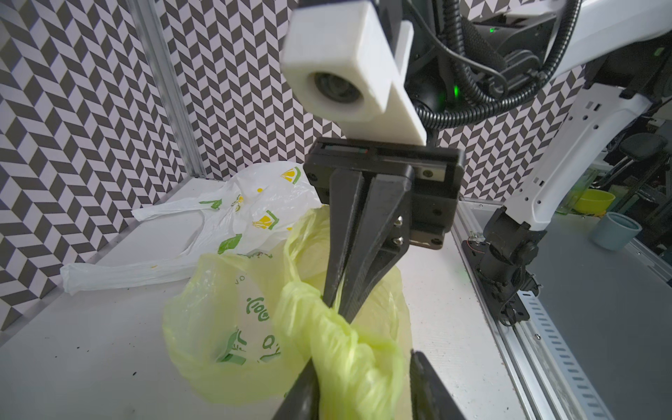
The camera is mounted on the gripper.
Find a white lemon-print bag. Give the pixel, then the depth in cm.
(254, 203), 52.0 cm
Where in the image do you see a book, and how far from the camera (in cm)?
I don't see any book in this image.
